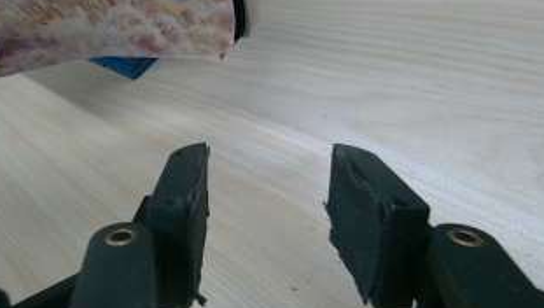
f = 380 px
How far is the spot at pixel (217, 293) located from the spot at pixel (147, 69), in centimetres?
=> About 19.3 cm
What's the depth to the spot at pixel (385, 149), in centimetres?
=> About 19.0 cm
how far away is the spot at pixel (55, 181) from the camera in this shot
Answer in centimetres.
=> About 24.5 cm
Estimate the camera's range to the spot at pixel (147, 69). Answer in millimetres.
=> About 292 mm
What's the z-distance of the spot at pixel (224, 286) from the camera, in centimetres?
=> About 17.0 cm
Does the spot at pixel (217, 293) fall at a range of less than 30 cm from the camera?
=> Yes
